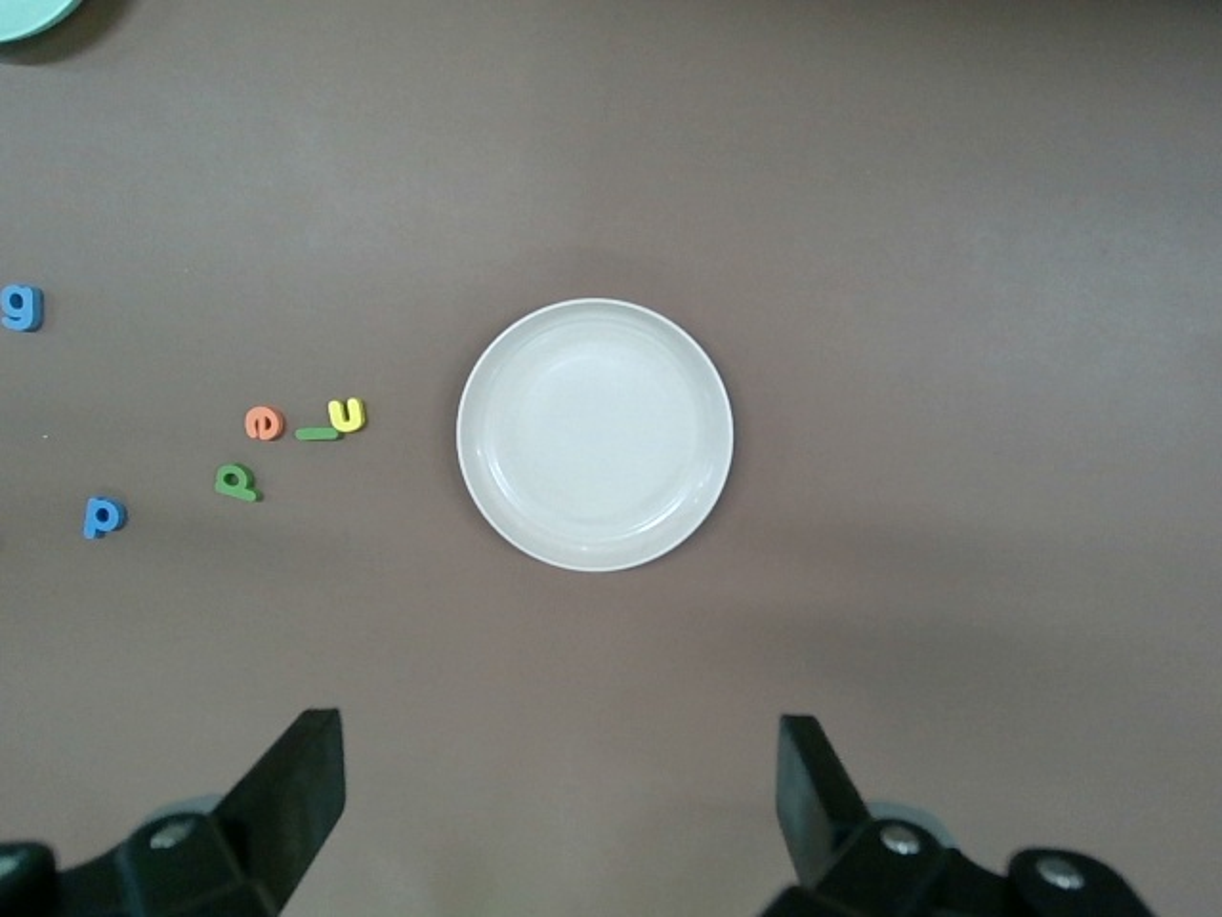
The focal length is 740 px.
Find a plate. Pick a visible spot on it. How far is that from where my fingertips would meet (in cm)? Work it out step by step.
Where the fingertips would meet: at (567, 730), depth ~ 16.4 cm
Plate: at (596, 425), depth ~ 55.3 cm
Ahead = object depth - fingertip depth = 55.3 - 16.4 = 38.9 cm
Right of the fingertips ~ -0.4 cm
Down from the fingertips ~ -8.7 cm
Distance = sqrt(ahead**2 + right**2 + down**2) = sqrt(38.9**2 + (-0.4)**2 + (-8.7)**2) = 39.9 cm
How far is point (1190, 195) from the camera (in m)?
0.519
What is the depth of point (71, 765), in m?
0.616
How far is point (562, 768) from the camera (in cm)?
60.7
